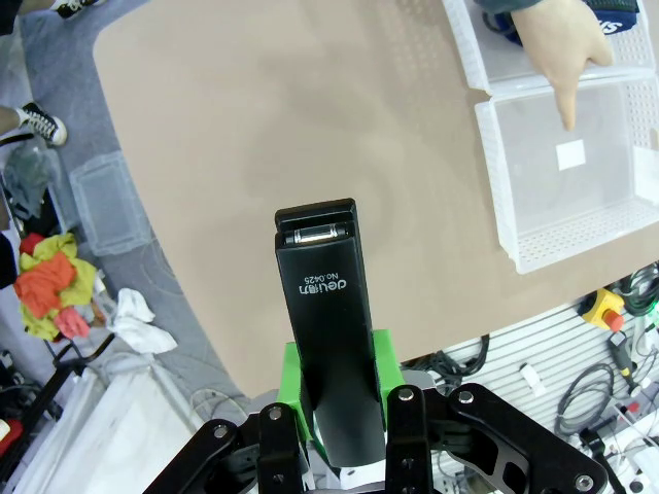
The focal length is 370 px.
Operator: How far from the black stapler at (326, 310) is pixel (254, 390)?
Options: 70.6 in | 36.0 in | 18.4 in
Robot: 18.4 in
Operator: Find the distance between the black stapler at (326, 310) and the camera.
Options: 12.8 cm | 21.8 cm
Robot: 12.8 cm
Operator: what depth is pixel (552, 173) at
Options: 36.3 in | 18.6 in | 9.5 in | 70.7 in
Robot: 18.6 in
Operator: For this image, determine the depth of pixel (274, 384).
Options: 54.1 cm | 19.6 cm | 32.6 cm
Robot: 54.1 cm
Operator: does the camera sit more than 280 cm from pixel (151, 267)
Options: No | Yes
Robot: No
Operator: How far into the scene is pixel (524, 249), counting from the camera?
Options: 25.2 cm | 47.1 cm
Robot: 47.1 cm
